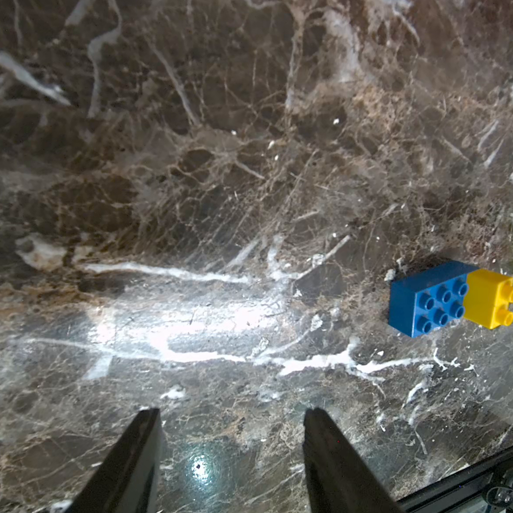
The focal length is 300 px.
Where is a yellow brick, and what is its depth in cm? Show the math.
Location: (489, 298)
Edges: (483, 326), (497, 273)
Size in the image = √((497 − 483)² + (326 − 273)²) = 55 px
Physical size ≈ 3.5 cm
Distance from the camera = focal length × physical size / size in the image = 300 × 3.5 / 55 = 19.1 cm
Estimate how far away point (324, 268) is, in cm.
17.7
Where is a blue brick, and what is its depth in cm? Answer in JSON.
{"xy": [425, 298], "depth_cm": 18.7}
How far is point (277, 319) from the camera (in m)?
0.173
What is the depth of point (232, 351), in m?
0.167
